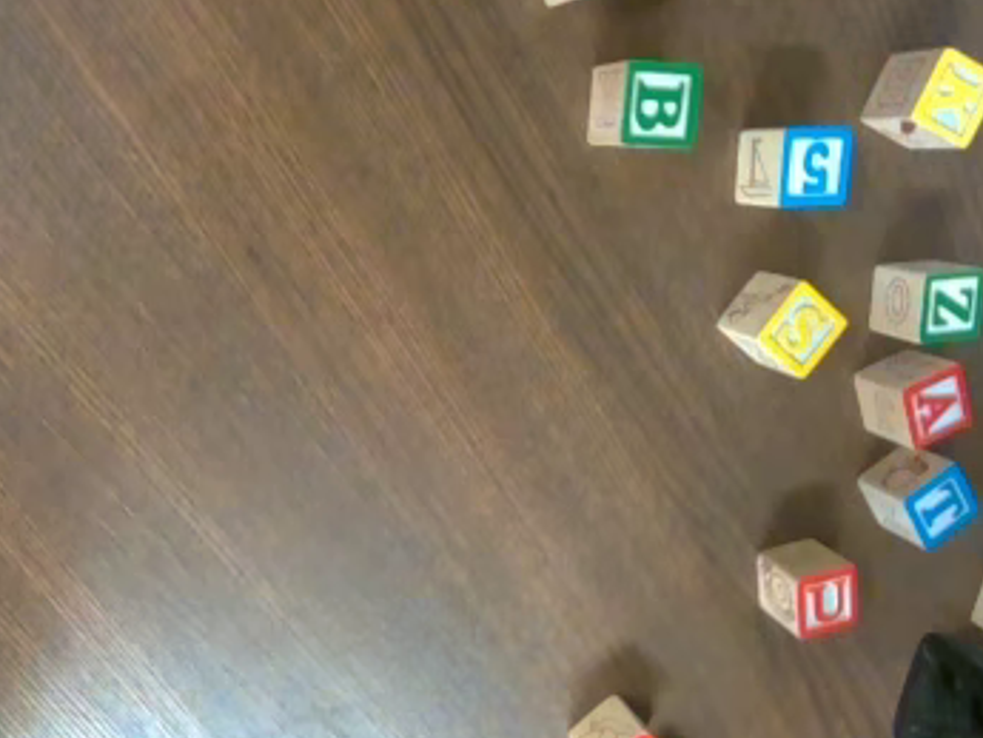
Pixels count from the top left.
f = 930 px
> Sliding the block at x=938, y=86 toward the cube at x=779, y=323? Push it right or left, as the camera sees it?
left
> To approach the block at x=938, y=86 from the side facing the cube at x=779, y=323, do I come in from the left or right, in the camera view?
left
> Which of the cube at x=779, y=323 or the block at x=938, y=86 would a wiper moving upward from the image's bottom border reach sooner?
the cube
